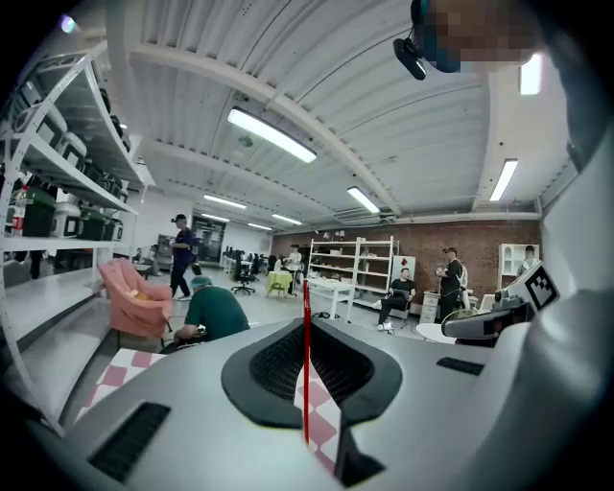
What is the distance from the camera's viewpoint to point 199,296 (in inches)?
38.96

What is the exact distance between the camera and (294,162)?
8.397ft

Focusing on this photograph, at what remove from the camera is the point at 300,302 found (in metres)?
3.752

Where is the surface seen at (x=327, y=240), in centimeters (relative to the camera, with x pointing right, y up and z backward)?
(79.5, 23.9, -526.5)

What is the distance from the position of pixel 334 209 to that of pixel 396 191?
2175mm

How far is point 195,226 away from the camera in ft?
15.971

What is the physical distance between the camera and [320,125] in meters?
1.559

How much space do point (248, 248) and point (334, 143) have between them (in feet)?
16.249

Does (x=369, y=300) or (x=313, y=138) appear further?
(x=369, y=300)

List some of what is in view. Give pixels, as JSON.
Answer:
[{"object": "stick", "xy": [306, 385]}]

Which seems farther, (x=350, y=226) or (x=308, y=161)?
(x=350, y=226)

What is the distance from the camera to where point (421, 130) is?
1.250 meters

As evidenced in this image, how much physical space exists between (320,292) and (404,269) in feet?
6.712

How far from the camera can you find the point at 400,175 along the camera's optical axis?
7.550ft

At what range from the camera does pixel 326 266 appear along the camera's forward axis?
493.9 centimetres

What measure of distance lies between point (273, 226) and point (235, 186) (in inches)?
95.14

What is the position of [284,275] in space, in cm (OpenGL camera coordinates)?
(-56.0, -75.8, -370.6)

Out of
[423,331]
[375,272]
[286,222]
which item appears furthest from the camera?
[286,222]
